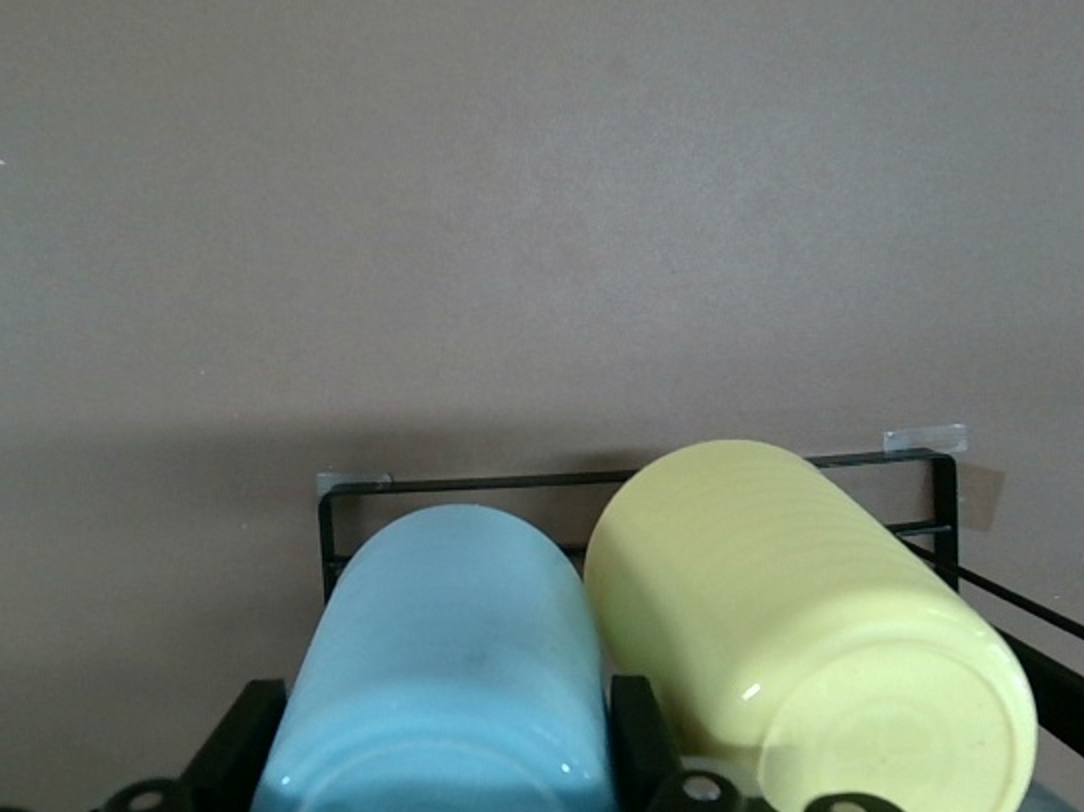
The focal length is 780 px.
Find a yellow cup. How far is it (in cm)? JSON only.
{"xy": [805, 653], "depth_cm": 12.4}
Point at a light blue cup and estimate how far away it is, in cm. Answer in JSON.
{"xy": [441, 749], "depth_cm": 10.9}
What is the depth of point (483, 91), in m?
0.27
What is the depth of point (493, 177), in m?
0.27
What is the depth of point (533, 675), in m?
0.12
